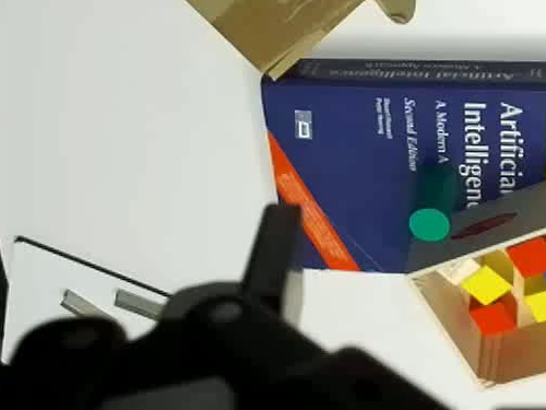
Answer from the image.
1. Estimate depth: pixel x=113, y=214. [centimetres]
approximately 79.4 cm
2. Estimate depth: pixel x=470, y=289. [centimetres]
approximately 66.7 cm
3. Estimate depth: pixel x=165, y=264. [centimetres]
approximately 81.6 cm
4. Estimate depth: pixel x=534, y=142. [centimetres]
approximately 57.3 cm
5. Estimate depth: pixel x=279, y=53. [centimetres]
approximately 57.4 cm
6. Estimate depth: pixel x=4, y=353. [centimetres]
approximately 95.9 cm
